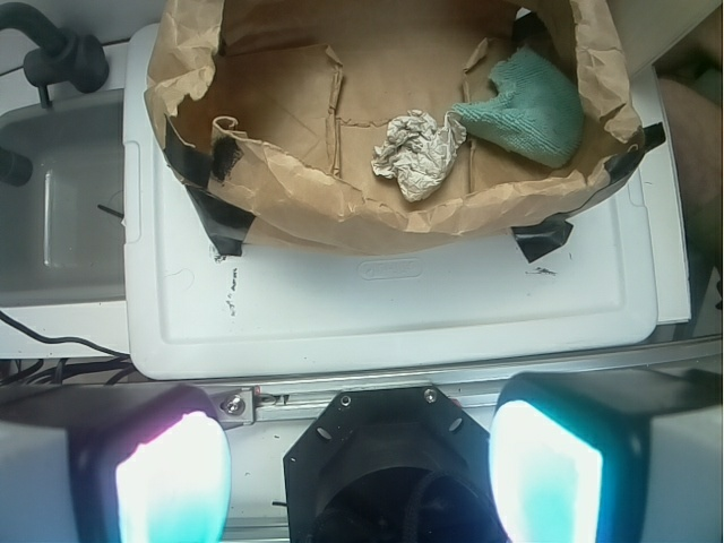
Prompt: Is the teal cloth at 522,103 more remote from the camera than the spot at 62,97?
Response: Nope.

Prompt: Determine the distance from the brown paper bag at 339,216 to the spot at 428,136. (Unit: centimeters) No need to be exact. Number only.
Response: 14

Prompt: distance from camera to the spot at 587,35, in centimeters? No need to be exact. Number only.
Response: 18

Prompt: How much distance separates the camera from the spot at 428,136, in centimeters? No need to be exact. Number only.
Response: 27

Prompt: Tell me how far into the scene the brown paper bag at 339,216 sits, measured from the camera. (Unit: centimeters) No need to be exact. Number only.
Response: 16

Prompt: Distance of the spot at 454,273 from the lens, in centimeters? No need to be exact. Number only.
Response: 29

